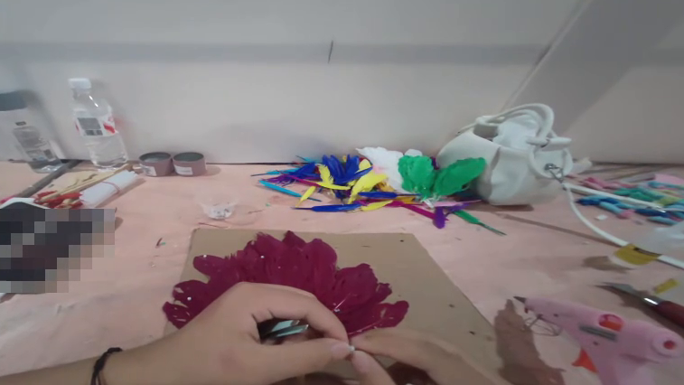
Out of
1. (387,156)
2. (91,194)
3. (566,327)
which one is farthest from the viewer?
(387,156)

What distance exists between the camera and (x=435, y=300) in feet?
1.14

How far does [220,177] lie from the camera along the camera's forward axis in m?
0.54

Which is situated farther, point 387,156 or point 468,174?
point 387,156

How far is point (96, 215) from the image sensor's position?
31.4cm

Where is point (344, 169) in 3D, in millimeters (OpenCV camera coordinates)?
(0, -61, 611)

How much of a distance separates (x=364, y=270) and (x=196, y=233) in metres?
0.24

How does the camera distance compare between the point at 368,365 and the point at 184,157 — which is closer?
the point at 368,365

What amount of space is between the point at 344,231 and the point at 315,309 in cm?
26.3

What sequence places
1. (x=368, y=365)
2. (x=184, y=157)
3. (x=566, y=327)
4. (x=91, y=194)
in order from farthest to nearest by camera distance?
1. (x=184, y=157)
2. (x=91, y=194)
3. (x=566, y=327)
4. (x=368, y=365)

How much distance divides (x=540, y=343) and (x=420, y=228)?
207mm

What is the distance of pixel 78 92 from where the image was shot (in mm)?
396

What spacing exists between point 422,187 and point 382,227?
0.473 feet

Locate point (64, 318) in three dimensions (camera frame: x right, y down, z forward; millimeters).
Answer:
(-269, 167, 216)

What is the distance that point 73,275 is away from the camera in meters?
0.28

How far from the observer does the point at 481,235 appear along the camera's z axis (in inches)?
19.68

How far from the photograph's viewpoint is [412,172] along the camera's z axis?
0.59 m

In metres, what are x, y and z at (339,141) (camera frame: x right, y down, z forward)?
(-0.011, -0.145, 0.658)

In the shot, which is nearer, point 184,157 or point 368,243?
point 368,243

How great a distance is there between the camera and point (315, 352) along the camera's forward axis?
16.1 cm

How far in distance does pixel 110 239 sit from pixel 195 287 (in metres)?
0.17

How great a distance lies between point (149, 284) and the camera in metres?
0.28

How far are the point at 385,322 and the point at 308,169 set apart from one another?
1.352ft
